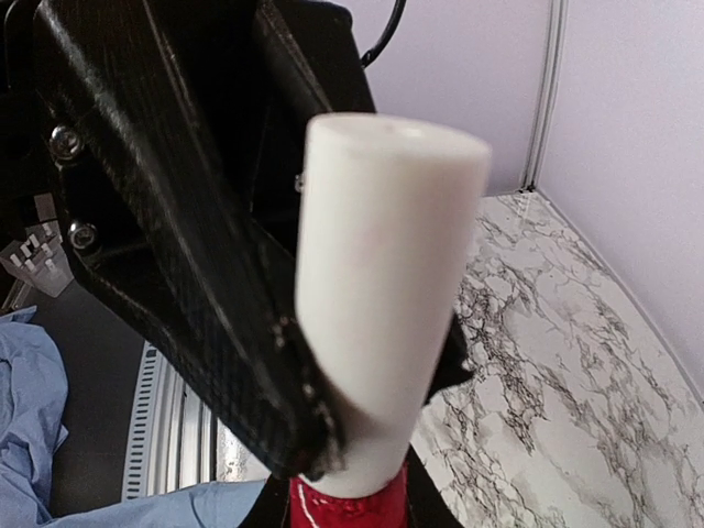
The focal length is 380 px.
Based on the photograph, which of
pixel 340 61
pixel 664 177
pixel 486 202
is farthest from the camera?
pixel 486 202

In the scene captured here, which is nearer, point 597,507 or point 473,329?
point 597,507

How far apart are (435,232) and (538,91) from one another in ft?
3.01

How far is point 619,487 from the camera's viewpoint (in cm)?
32.5

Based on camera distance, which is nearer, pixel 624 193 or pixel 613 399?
pixel 613 399

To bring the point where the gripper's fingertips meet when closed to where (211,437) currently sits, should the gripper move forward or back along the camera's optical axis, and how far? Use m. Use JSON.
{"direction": "forward", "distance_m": 0.342}

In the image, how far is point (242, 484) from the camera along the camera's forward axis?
0.36 m

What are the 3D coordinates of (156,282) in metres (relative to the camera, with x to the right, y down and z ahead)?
(-0.035, 0.004, 0.066)

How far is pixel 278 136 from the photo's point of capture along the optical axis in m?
0.08

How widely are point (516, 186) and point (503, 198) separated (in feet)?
0.45

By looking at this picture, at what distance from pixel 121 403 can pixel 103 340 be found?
145 mm

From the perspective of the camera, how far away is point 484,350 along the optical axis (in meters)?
0.51

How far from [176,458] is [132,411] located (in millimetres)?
107

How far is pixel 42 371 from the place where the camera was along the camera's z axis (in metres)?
0.47

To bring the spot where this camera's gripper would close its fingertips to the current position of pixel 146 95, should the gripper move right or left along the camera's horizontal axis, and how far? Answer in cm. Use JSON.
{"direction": "left", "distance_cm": 2.6}

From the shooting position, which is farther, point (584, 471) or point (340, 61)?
point (584, 471)

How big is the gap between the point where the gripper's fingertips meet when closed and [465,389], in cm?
42.4

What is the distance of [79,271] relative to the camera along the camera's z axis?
0.07 metres

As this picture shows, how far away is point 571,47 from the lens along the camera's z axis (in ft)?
2.02

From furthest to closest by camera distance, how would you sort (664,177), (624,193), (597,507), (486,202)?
1. (486,202)
2. (624,193)
3. (664,177)
4. (597,507)

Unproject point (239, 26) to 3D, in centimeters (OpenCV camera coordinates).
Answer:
(-2.2, -5.0, 6.9)

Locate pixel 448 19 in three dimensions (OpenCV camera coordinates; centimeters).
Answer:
(20.4, -46.7, 61.5)

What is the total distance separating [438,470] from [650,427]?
320mm

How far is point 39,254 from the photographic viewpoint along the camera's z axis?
0.66m

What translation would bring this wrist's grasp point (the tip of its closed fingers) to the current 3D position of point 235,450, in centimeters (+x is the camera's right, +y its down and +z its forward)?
(-13.4, 18.5, 32.8)

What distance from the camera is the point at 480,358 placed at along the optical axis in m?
0.50

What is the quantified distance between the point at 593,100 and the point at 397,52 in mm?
407
